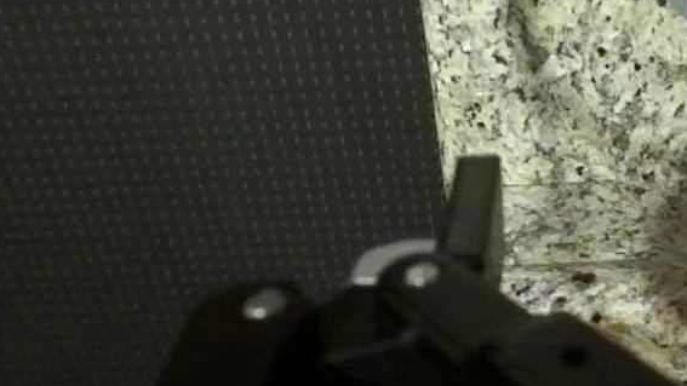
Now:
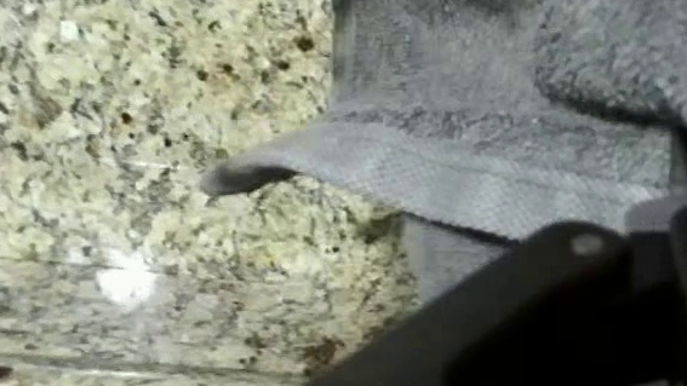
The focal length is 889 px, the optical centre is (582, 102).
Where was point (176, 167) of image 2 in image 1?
[646, 87]
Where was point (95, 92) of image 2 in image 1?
[574, 34]
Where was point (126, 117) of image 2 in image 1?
[601, 51]
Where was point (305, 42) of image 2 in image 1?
out of view
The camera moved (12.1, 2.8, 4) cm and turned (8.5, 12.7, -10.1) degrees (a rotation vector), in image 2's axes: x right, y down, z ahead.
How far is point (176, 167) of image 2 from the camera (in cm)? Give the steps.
Same point in image 1: (646, 87)
Lens distortion: small
Without the rotation = (646, 87) rotated by (-8.5, -12.7, 10.1) degrees = (438, 214)
Parallax in x = 438 − 176 = 262 px
Pixels from centre = 438 − 582 = -144 px
Depth = (focal length × move right − pixels from centre × move ahead) / parallax = (889 × 12.1 − (-144) × 4) / 262 = (10756.9 − (-576)) / 262 = 11332.9 / 262 = 43.3 cm
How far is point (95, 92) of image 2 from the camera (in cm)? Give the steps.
Same point in image 1: (574, 34)
Lens distortion: small
Without the rotation = (574, 34) rotated by (-8.5, -12.7, 10.1) degrees = (375, 148)
Parallax in x = 375 − 95 = 280 px
Pixels from centre = 375 − 582 = -207 px
Depth = (focal length × move right − pixels from centre × move ahead) / parallax = (889 × 12.1 − (-207) × 4) / 280 = (10756.9 − (-828)) / 280 = 11584.9 / 280 = 41.4 cm
